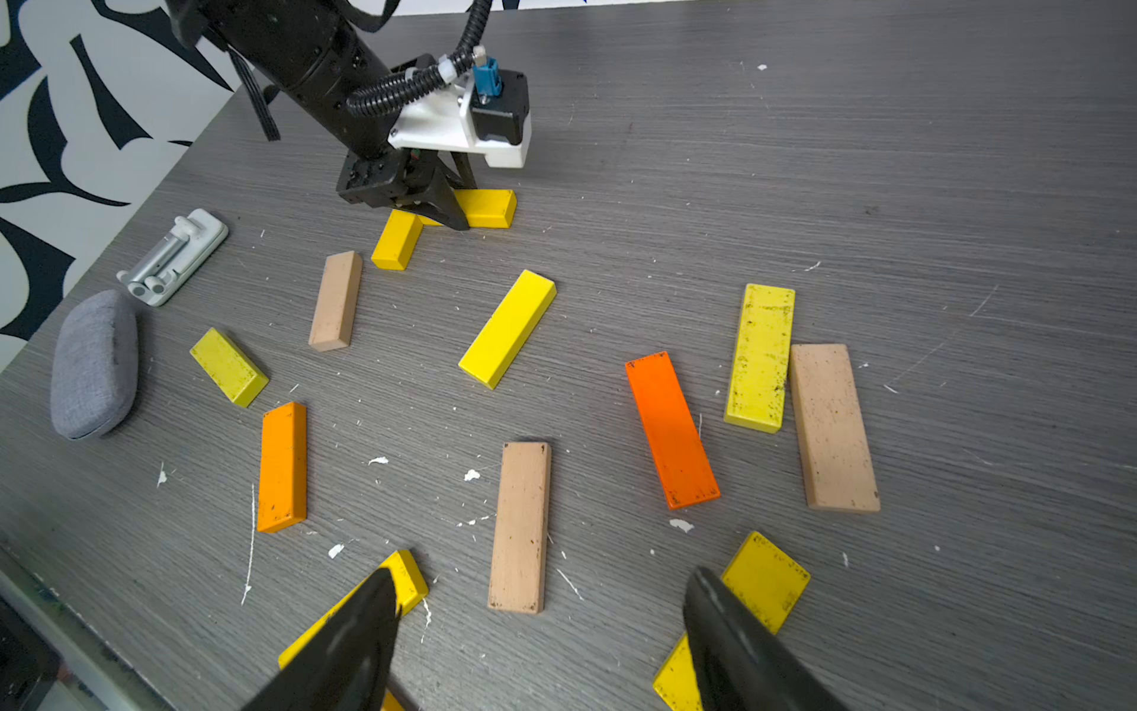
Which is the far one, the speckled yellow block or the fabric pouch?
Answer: the fabric pouch
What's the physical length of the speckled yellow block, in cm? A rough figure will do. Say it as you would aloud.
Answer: nine centimetres
